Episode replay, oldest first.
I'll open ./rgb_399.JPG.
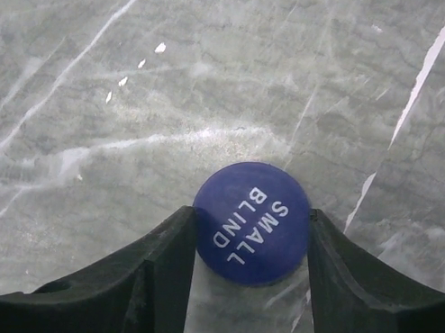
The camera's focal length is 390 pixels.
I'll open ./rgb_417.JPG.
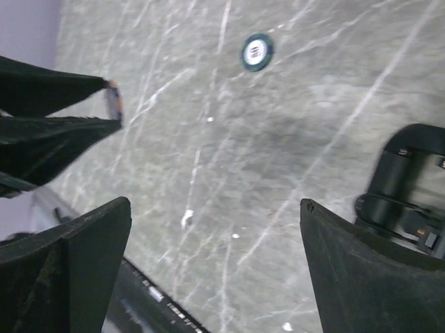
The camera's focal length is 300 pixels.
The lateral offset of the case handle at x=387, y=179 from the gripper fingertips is 13 centimeters right.
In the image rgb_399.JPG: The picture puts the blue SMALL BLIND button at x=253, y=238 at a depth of 15 centimeters.
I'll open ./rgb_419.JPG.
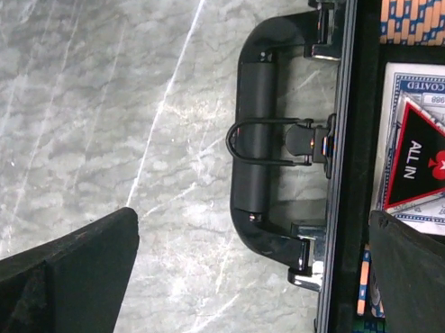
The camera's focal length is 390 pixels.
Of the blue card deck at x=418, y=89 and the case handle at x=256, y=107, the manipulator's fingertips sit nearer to the case handle.
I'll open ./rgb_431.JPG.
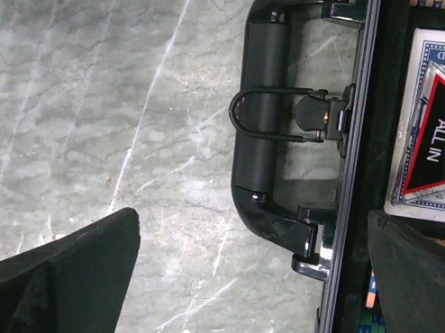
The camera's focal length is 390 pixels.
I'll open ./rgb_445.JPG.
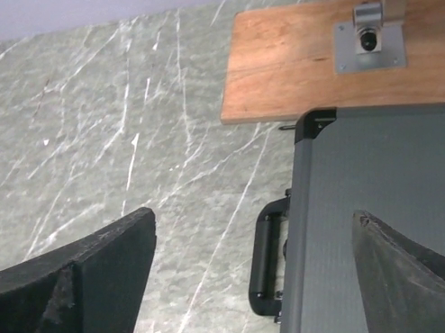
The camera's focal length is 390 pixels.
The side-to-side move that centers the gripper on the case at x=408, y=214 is 14 centimeters right.
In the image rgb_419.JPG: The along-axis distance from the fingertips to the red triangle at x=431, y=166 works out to 5 centimeters.
